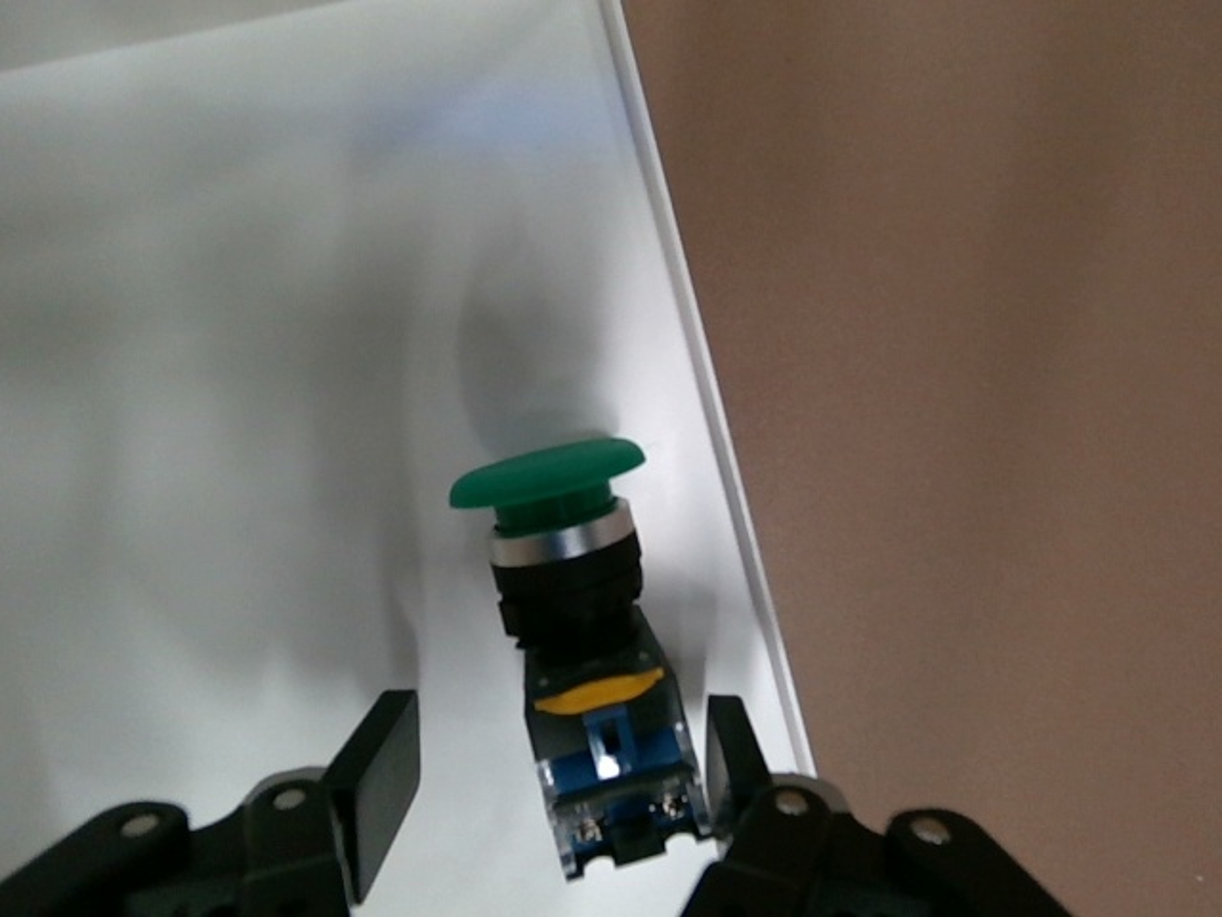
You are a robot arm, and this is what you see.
viewer distance to the green cap: 14.0 cm
the green cap measured width: 1.6 cm
the green cap max extent: 3.2 cm
